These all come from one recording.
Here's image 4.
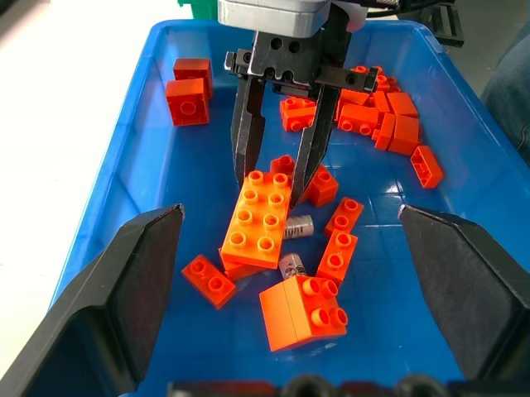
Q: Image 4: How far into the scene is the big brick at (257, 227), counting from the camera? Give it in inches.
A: The big brick at (257, 227) lies at roughly 7.2 inches from the camera.
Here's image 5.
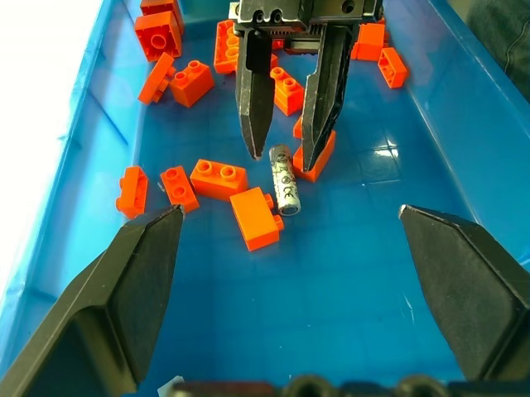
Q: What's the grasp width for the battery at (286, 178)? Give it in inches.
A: The physical width of the battery at (286, 178) comes out to 0.5 inches.
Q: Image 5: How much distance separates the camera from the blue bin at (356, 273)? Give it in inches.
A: The estimated depth of the blue bin at (356, 273) from the camera is 7.1 inches.
